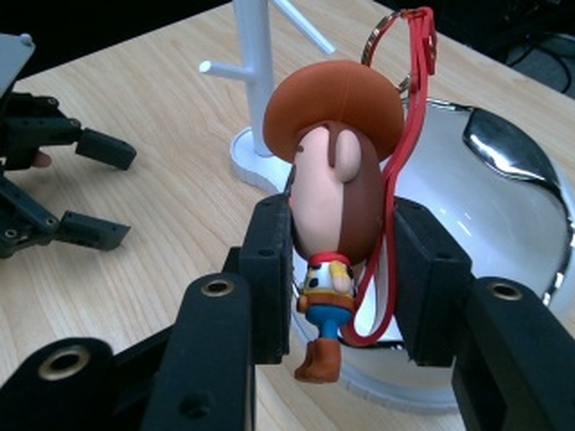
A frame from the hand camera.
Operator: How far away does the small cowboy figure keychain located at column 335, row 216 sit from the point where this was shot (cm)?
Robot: It's about 8.8 centimeters away.
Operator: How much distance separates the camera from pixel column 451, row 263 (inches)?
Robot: Depth: 2.8 inches.
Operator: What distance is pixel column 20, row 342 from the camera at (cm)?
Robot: I'd say 24.2 centimeters.
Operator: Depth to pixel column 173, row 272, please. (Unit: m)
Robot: Roughly 0.265 meters.
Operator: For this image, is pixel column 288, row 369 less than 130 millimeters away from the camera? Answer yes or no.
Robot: No
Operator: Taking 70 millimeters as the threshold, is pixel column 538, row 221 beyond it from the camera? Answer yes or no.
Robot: Yes
